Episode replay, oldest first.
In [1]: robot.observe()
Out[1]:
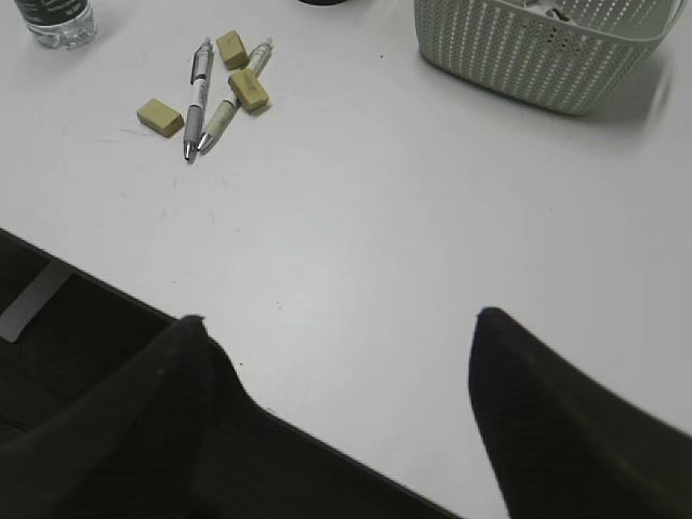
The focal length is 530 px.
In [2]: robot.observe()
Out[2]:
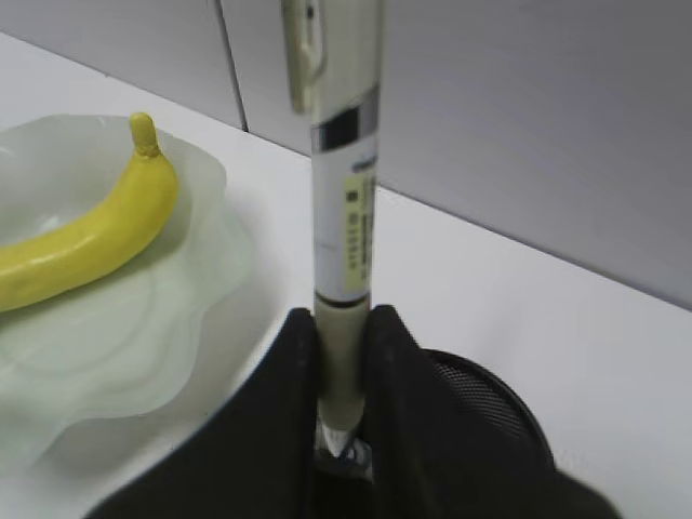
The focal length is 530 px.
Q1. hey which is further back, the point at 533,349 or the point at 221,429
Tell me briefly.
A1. Looks like the point at 533,349.

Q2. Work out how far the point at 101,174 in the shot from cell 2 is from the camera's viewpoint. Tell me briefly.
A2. Estimated at 340 millimeters.

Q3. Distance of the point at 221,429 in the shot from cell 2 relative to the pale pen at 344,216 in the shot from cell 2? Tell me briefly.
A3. Around 39 millimeters.

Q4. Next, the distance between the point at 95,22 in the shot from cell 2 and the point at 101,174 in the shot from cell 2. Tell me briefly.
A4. About 139 millimeters, straight-line.

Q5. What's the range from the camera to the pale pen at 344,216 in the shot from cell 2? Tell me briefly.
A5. Estimated at 91 millimeters.

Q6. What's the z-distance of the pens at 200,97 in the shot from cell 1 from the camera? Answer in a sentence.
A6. The depth is 460 millimeters.

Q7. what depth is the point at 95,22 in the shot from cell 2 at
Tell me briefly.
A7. 401 millimeters, roughly.

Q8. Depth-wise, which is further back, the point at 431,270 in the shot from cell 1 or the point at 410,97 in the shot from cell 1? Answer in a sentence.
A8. I'd go with the point at 410,97 in the shot from cell 1.

